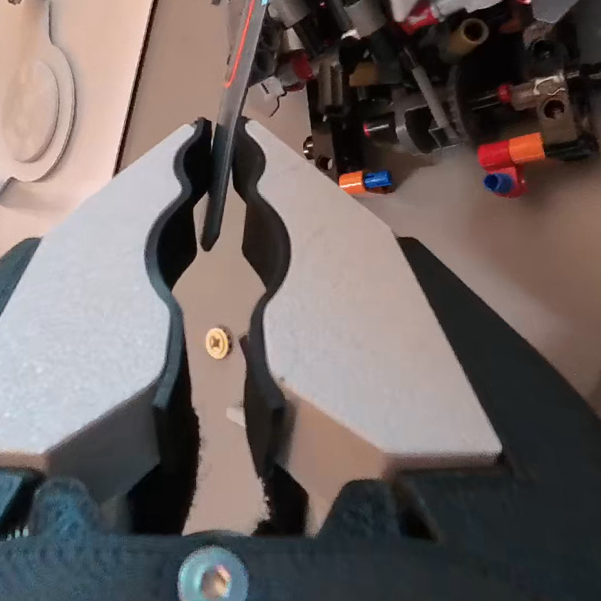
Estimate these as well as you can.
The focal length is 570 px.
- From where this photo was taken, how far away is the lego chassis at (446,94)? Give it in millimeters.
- approximately 154 mm
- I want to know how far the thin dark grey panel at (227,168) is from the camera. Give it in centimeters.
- approximately 12.5 cm
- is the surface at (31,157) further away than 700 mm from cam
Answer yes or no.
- no
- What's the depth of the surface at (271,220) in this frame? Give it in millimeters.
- approximately 98 mm
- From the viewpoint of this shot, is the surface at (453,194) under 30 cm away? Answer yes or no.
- yes
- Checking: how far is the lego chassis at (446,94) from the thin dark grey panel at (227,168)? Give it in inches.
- approximately 2.7 in
